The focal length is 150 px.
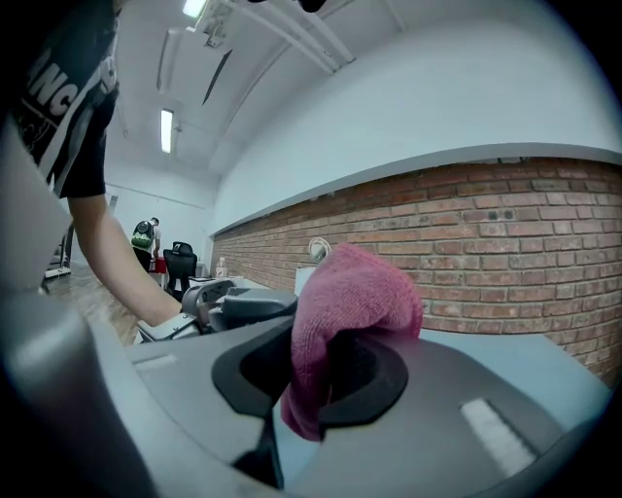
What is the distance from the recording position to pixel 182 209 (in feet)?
9.46

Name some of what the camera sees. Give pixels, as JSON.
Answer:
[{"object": "pink cloth", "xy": [357, 292]}]

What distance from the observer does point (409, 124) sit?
0.47 metres

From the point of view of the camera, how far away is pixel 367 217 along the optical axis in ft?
2.31

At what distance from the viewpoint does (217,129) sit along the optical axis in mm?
2040

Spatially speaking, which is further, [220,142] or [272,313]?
[220,142]

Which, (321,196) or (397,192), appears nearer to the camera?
(397,192)

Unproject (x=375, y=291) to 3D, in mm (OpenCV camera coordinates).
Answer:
(35, 26, 76)

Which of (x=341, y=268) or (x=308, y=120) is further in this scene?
(x=308, y=120)

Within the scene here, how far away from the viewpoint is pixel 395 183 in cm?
62.5

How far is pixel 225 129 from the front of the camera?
206.1cm

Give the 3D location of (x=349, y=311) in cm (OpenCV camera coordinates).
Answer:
(1.9, 3.6, 7.3)

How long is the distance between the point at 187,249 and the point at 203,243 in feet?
6.58

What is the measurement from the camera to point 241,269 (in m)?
1.69

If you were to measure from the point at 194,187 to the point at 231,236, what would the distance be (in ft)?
8.02

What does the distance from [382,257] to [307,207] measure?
625 mm

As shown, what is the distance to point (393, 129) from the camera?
52.5cm

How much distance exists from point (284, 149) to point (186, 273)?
186.0 cm
